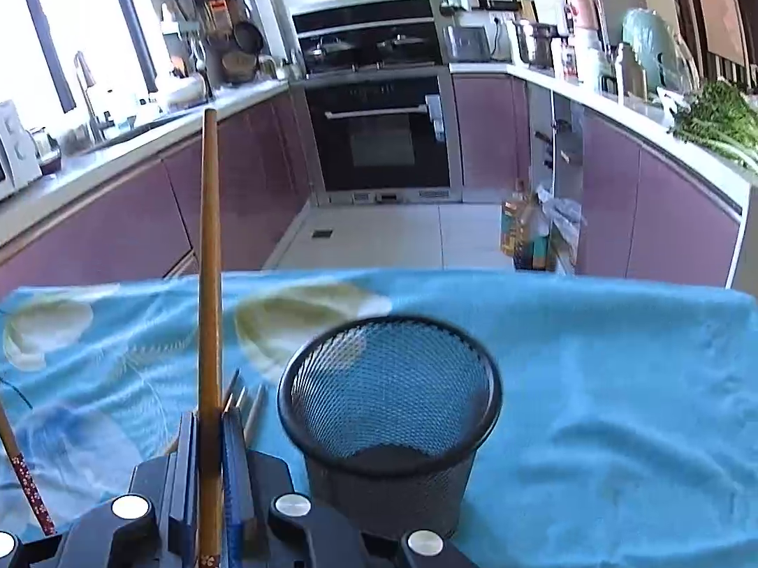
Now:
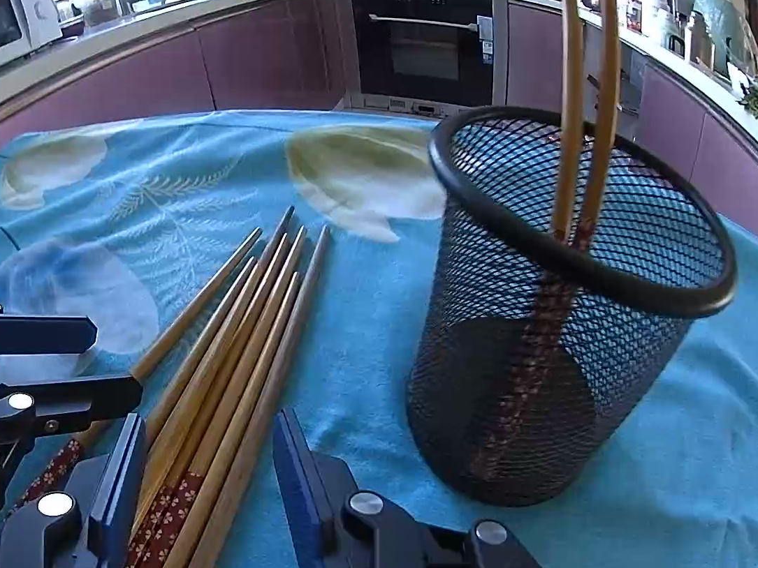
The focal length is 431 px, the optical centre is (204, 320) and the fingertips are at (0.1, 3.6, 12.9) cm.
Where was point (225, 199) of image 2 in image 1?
[188, 365]
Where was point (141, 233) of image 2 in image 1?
[127, 398]
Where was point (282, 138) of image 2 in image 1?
[232, 305]
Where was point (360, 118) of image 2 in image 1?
[295, 276]
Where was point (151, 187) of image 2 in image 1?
[132, 356]
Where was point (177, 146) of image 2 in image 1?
[149, 315]
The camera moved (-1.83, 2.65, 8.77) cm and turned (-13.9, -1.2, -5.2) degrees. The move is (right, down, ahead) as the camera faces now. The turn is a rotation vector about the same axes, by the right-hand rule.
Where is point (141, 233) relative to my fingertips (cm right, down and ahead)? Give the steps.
Match in image 1: (127, 398)
Lens distortion: too large to triangulate
Depth ≈ 25.7 cm
Right of the camera = (x − centre x) × depth ÷ focal length = (141 − 204) × 25.7 ÷ 431 = -3.8 cm
Down from the camera = (y − centre y) × depth ÷ focal length = (233 − 320) × 25.7 ÷ 431 = -5.2 cm
Offset = (right, down, depth) − fingertips = (-3.8, -5.2, 25.7) − (0.1, 3.6, 12.9) = (-3.9, -8.8, 12.8) cm
Between the fingers? no
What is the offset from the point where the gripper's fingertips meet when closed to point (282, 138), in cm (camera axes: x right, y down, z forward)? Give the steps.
Match in image 1: (232, 305)
Lens distortion: too large to triangulate
Depth ≈ 28.6 cm
Right of the camera ≈ 5.6 cm
Down from the camera ≈ -13.1 cm
Offset = (right, down, depth) − fingertips = (5.6, -13.1, 28.6) − (0.1, 3.6, 12.9) = (5.5, -16.7, 15.7) cm
Between the fingers? no
